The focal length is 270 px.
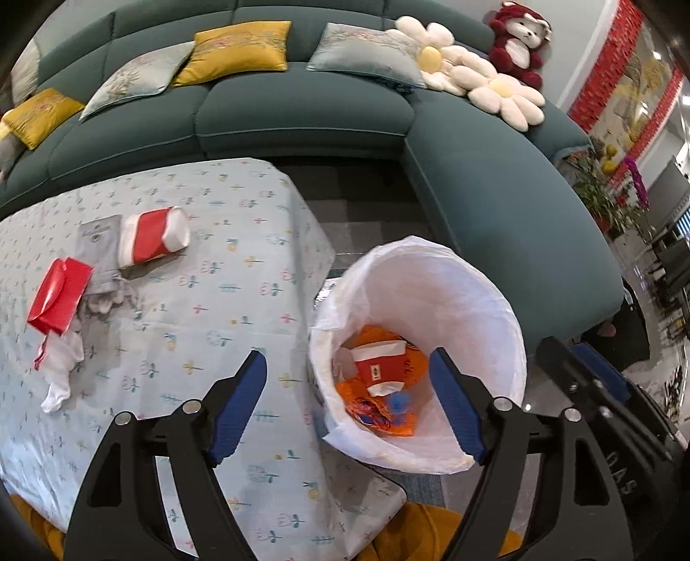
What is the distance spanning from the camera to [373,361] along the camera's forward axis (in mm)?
412

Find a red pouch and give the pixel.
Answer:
(58,296)

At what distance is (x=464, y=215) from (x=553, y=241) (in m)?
0.255

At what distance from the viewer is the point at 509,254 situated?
0.471m

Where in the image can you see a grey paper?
(99,242)

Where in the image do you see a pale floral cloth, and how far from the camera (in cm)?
[242, 276], 27.5 cm

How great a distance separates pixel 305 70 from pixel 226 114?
1.166ft

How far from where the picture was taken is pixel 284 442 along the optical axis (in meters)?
0.199

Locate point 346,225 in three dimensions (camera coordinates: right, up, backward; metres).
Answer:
(0.002, 0.194, -0.935)

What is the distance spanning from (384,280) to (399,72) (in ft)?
2.791

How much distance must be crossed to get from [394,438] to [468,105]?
3.893ft

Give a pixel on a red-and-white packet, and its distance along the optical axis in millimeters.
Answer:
(151, 235), 243 millimeters

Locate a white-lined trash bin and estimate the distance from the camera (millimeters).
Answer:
[470, 285], 318 millimeters

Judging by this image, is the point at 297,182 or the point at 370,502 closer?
the point at 370,502

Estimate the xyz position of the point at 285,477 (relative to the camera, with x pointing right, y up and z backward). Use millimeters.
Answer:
(-53, -173, -182)

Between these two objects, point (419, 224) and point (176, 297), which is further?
point (419, 224)

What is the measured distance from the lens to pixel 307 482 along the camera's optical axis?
18.3 centimetres

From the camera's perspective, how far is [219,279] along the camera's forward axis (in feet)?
0.880

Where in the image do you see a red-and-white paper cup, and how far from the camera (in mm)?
(380, 367), 412 mm

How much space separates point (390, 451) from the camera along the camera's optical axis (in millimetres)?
188

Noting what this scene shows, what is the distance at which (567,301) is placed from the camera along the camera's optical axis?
44.6 cm

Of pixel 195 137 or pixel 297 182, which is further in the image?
pixel 297 182

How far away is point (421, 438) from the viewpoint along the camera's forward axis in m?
0.312
